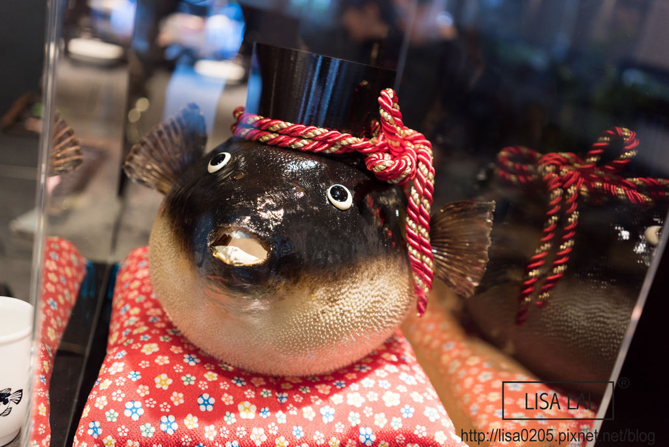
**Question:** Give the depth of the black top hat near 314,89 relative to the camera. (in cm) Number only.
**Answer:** 53.9

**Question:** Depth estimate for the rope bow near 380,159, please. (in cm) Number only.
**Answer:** 53.7

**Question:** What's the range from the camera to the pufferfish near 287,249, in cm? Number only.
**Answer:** 49.4

